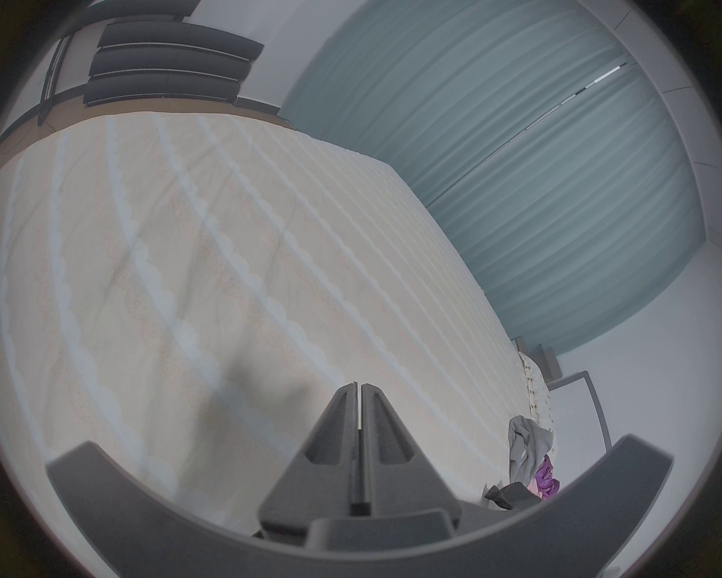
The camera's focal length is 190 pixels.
- Can you tell how far the point at (x=475, y=144) is from the camera?
- 948 millimeters
- please estimate depth for the point at (x=460, y=322)
- 493 millimeters
- Looking at this photo, what's the depth of the point at (x=371, y=180)?
- 588 millimeters
